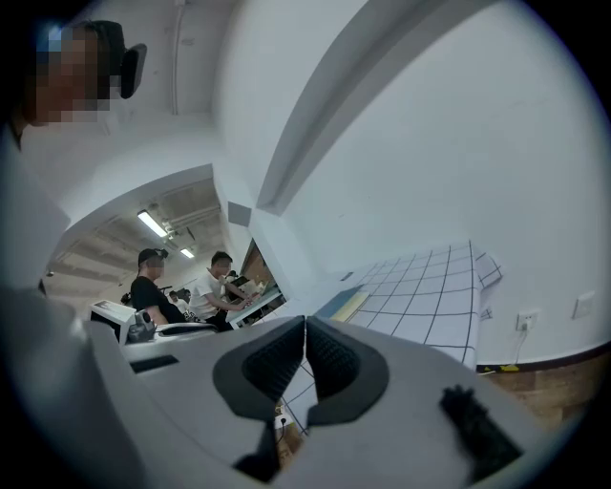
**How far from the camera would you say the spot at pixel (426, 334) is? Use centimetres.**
About 17.8 cm from the camera.

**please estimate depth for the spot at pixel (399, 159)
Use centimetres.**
That's 40.6 cm.

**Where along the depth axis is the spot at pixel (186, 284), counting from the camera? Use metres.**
I'd say 3.952 m.

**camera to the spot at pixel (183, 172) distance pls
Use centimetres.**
Estimated at 103.7 cm.

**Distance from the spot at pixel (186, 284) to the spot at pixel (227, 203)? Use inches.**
roughly 188.6 in

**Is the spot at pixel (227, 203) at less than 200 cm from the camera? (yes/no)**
Yes

